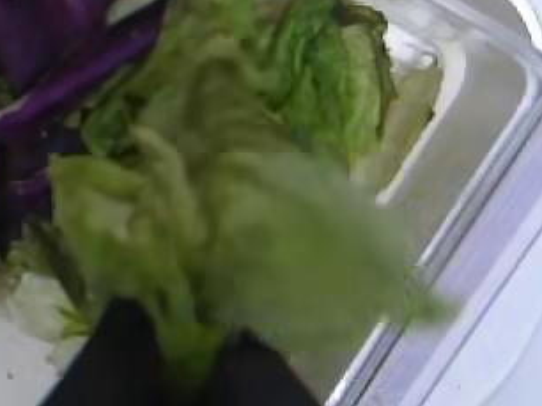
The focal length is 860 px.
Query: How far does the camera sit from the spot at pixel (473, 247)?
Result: 24.9 cm
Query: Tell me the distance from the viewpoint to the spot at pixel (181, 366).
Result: 9.6 cm
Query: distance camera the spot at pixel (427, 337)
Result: 25.6 cm
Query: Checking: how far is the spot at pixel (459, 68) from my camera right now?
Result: 22.8 cm
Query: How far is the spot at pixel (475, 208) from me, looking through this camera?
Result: 24.5 cm
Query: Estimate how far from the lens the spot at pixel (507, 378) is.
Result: 26.2 cm
